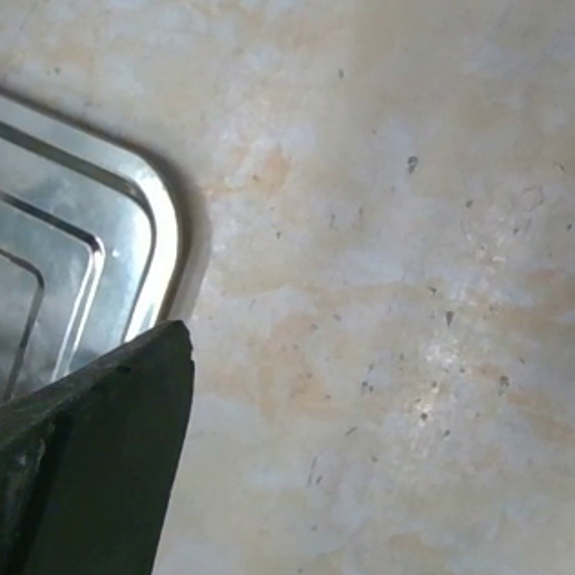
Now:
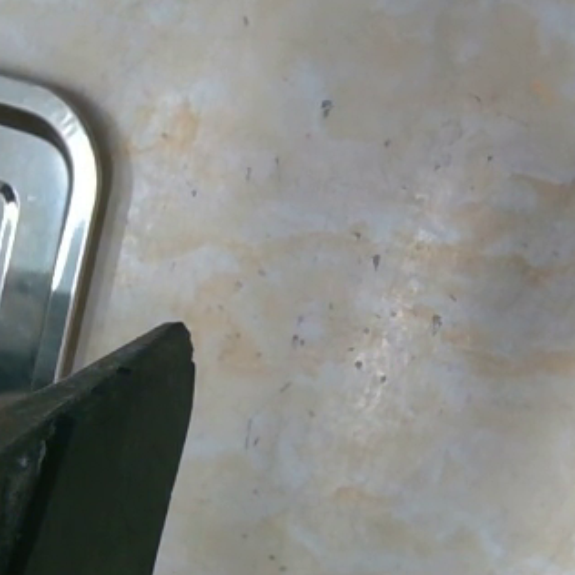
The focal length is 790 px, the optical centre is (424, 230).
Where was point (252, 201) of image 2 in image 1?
[333, 247]
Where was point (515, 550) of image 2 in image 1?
out of view
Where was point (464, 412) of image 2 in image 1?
[524, 474]
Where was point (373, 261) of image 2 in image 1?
[447, 317]
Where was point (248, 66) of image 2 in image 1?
[340, 117]
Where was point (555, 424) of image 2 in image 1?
out of view
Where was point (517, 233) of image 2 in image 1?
out of view
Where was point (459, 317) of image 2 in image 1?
[526, 380]
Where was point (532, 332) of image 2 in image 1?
out of view
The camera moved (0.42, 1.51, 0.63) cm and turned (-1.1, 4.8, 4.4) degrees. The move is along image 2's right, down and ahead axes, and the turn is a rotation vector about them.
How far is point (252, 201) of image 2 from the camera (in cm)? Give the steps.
Match in image 1: (333, 247)
Lens distortion: small
Corrected for the turn = (333, 247) rotated by (1.1, -4.8, -4.4) degrees = (266, 242)
Shift in y = 242 - 201 = 41 px
Pixels from centre = 242 - 230 = 12 px
Depth = (focal length * move down - pixels from centre * move ahead) / shift = (790 * 1.51 - 12 * 0.63) / 41 = (1192.9 - 7.56) / 41 = 1185.34 / 41 = 28.9 cm
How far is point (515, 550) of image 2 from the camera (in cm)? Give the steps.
Match in image 1: out of view, so can't triangulate
Depth ~ 26.9 cm
